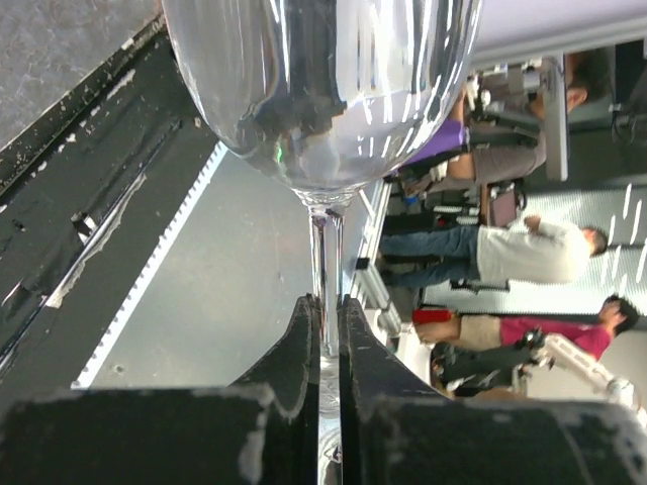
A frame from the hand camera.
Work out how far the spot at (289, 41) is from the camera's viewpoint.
7.4 centimetres
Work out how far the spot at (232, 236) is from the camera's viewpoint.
49.9 centimetres
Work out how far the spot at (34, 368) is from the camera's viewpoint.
29.9 centimetres
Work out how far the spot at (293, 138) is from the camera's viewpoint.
8.7 centimetres
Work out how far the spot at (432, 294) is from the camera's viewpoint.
428.9 centimetres
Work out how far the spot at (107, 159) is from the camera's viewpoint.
36.1 centimetres
